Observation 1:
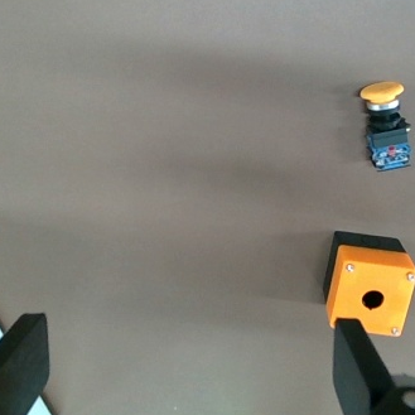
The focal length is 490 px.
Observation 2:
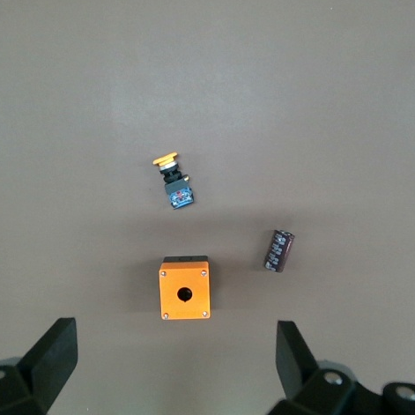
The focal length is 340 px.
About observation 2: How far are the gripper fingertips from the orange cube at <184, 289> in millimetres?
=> 351mm
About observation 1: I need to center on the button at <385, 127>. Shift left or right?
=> Right
